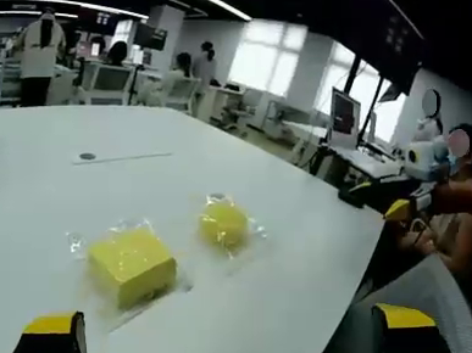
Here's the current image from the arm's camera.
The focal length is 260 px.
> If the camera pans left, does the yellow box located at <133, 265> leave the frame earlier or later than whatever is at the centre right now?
Later
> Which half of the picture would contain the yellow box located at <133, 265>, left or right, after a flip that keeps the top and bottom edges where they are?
Right
